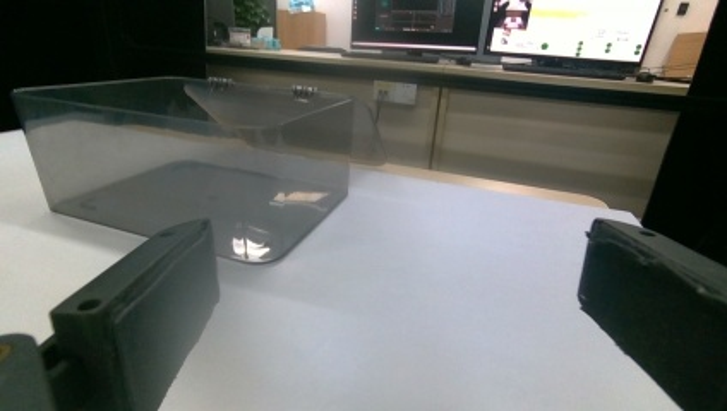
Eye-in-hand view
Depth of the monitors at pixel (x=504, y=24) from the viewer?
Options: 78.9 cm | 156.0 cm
156.0 cm
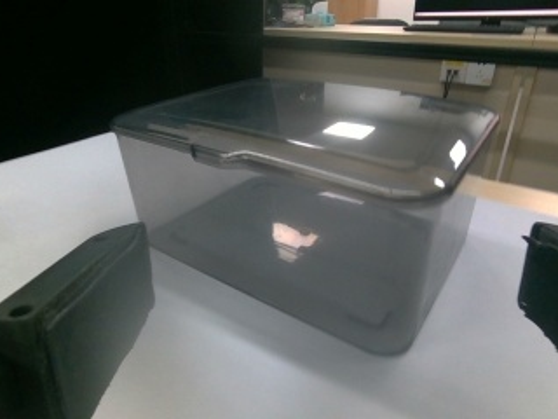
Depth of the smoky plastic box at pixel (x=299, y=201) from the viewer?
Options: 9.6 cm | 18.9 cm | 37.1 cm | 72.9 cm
18.9 cm
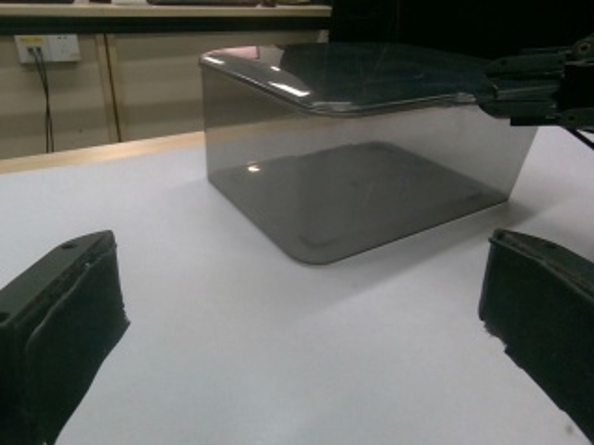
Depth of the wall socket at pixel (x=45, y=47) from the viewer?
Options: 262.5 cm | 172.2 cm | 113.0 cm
113.0 cm
